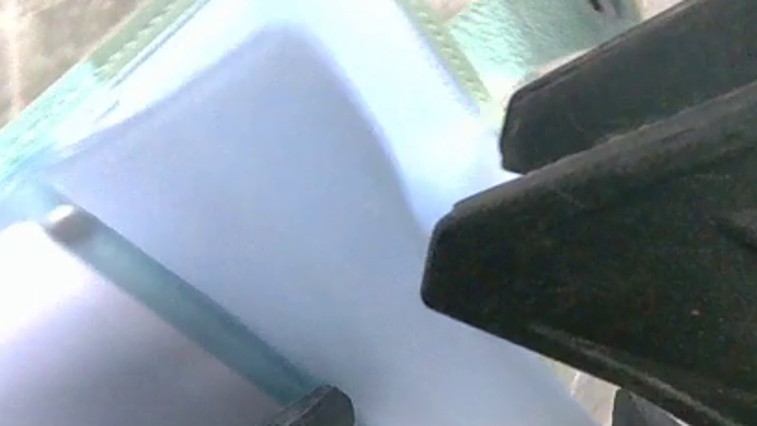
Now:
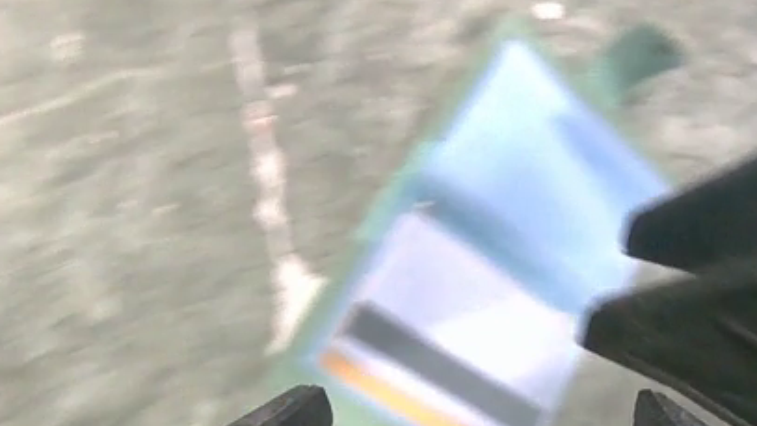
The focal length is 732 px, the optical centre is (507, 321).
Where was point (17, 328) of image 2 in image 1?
out of view
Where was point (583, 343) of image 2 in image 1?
moved
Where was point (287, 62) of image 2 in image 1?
out of view
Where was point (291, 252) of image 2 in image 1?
out of view
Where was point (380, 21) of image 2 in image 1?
out of view
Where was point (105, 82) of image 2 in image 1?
out of view
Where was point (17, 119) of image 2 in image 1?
out of view
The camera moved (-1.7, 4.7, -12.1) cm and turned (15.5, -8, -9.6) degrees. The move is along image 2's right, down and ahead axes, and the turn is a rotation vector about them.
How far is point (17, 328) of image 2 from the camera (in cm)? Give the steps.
Same point in image 1: out of view, so can't triangulate
Depth ≈ 19.6 cm
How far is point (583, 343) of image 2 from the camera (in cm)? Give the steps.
Same point in image 1: it moved, so can't triangulate
Depth ≈ 18.9 cm
